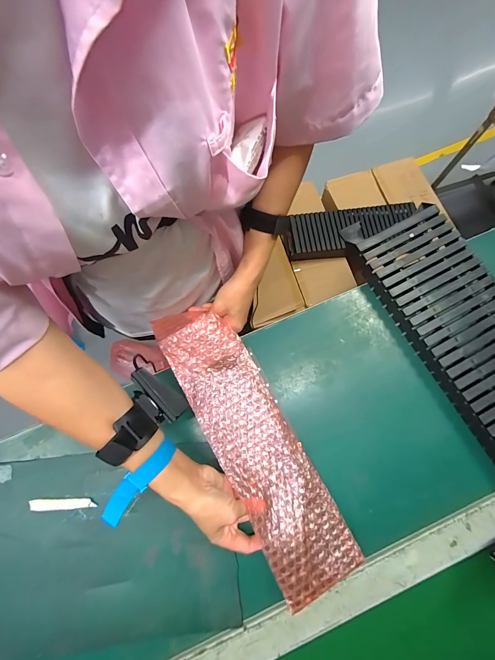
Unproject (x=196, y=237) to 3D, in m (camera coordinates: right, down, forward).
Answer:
(-0.057, -0.103, 0.333)

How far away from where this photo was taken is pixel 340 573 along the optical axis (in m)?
0.33

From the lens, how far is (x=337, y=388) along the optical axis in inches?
15.87

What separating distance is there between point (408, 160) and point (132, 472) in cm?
129.2

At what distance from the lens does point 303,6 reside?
17.0cm

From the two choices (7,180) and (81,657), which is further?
(81,657)

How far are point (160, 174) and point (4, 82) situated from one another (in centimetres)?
7.9

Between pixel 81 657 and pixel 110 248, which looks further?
pixel 81 657

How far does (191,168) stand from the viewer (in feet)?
0.64

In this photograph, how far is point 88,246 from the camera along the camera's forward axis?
21.4cm

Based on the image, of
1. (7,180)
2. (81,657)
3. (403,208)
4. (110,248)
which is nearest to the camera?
(7,180)

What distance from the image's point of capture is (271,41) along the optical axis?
0.591ft

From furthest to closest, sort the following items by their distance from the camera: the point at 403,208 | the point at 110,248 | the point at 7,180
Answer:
the point at 403,208
the point at 110,248
the point at 7,180

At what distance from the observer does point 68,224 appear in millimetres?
193

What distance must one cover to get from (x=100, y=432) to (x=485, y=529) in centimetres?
43.8

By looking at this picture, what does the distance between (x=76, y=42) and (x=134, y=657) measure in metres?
0.52

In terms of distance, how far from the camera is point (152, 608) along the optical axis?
1.094 ft

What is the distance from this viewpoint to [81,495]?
36.8 cm

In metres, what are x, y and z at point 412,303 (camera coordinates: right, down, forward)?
(0.229, -0.037, 0.415)

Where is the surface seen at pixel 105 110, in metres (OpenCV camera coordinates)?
(-0.077, -0.119, 0.163)

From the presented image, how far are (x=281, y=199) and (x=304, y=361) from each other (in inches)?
8.21

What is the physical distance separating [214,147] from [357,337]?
1.036ft

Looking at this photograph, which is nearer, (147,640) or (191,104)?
(191,104)
